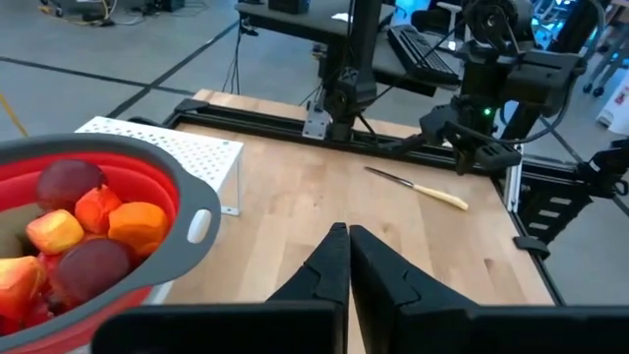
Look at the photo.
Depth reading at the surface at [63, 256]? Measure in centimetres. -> 18.6 cm
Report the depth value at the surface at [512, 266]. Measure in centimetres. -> 52.3 cm
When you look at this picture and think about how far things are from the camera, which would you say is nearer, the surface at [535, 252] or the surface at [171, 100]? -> The surface at [535, 252]
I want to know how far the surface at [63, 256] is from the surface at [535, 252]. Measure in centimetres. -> 65.3 cm
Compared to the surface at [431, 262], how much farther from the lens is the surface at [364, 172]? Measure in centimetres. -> 16.2 cm
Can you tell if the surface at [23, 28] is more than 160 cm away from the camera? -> Yes
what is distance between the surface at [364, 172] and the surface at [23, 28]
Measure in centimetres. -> 426.5 cm
